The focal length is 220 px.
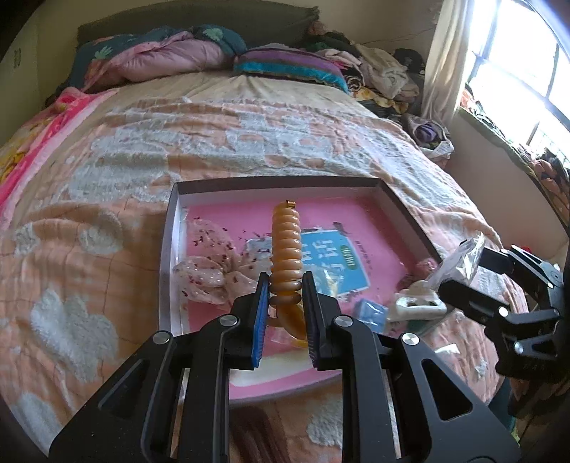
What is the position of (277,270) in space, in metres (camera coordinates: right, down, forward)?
(-0.004, 0.024, 0.116)

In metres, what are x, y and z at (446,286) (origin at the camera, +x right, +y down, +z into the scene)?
(0.100, 0.037, 0.105)

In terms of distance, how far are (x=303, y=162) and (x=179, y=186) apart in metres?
0.209

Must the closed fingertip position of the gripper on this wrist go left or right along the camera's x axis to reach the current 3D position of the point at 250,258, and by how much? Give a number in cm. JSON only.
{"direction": "left", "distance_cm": 3.0}

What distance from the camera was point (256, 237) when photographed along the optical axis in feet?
0.795

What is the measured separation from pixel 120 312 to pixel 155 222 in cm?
11.3

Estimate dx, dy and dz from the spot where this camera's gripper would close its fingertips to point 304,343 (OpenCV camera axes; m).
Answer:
(0.017, 0.063, 0.035)

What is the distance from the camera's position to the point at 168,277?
16.5 centimetres

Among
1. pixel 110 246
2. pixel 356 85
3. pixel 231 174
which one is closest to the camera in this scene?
pixel 110 246

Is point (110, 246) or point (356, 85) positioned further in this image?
point (356, 85)

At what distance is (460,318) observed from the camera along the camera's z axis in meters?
0.206

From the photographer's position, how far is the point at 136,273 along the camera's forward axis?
18.2cm

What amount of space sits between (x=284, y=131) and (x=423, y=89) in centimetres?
166.5

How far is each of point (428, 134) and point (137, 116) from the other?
5.266 feet

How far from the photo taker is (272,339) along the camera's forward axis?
0.166m

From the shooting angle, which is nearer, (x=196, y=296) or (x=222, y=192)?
(x=196, y=296)

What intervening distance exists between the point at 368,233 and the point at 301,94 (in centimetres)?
70.3

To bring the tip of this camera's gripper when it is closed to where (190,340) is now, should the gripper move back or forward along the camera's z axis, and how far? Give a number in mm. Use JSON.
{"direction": "back", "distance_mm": 60}

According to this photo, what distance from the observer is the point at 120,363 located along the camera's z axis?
12.0 centimetres

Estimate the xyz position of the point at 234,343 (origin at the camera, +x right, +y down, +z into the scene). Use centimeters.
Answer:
(-1.8, 4.2, 7.0)

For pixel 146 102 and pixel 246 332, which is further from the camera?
pixel 146 102

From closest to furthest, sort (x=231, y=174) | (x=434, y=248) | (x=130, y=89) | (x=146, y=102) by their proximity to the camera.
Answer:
(x=434, y=248) < (x=231, y=174) < (x=146, y=102) < (x=130, y=89)

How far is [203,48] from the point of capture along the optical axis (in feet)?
2.542

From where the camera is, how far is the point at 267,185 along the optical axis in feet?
0.891

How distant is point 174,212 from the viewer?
0.214 metres

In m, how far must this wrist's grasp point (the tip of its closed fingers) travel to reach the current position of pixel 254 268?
0.064

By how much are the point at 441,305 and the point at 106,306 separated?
34.7 cm
